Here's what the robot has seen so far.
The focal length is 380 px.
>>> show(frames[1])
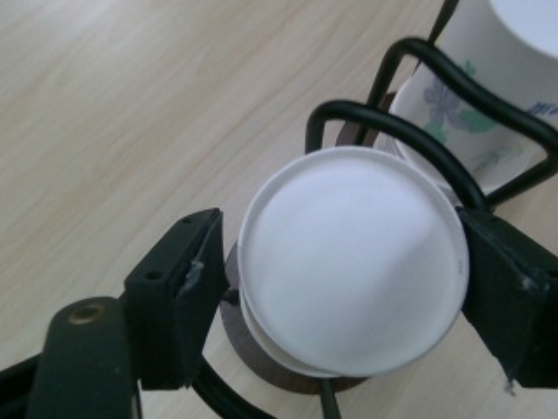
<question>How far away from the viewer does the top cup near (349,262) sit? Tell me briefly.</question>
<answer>The camera sees the top cup near (349,262) at a depth of 82 mm.</answer>
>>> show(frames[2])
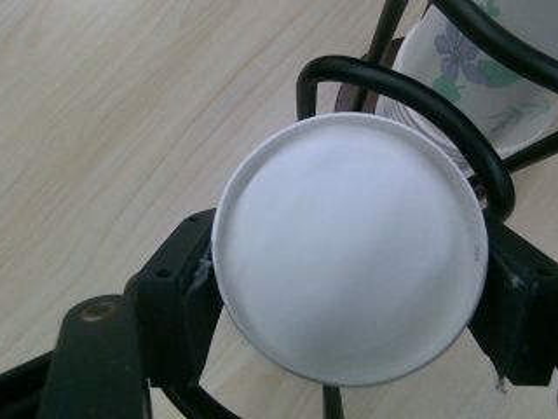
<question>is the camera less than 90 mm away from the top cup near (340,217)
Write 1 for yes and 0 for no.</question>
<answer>1</answer>
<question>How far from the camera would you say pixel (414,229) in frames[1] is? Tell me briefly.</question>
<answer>In camera coordinates, pixel (414,229) in frames[1] has a depth of 82 mm.</answer>
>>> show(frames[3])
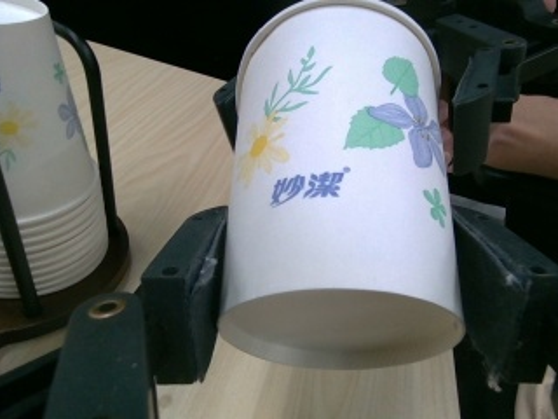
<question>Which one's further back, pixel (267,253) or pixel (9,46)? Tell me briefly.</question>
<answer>Depth comparison of pixel (267,253) and pixel (9,46): the farther is pixel (9,46).</answer>
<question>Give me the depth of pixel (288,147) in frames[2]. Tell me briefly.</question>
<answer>Along the camera's viewing axis, pixel (288,147) in frames[2] is 78 mm out.</answer>
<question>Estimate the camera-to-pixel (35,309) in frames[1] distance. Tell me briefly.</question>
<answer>The camera is separated from pixel (35,309) in frames[1] by 226 mm.</answer>
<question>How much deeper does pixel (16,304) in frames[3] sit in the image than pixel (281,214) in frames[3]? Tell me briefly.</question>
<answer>Pixel (16,304) in frames[3] sits deeper in the scene than pixel (281,214) in frames[3], by 128 mm.</answer>
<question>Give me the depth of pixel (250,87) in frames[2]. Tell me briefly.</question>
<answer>Seen from the camera, pixel (250,87) in frames[2] lies at a depth of 234 mm.</answer>
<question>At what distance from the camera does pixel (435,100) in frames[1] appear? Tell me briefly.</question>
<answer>The range from the camera to pixel (435,100) in frames[1] is 146 mm.</answer>
